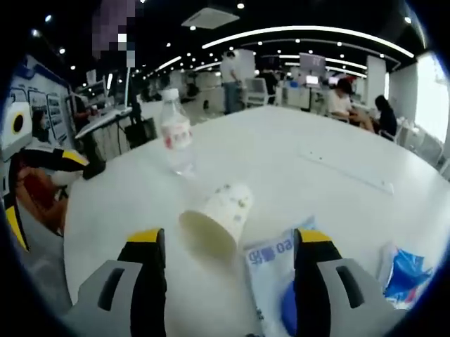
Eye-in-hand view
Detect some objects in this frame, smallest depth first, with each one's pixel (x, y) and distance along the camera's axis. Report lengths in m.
white plastic packet: [270, 263], 0.130 m
white paper cup: [215, 228], 0.135 m
clear plastic bottle: [176, 133], 0.259 m
computer monitor: [311, 81], 2.316 m
white office chair: [256, 93], 2.464 m

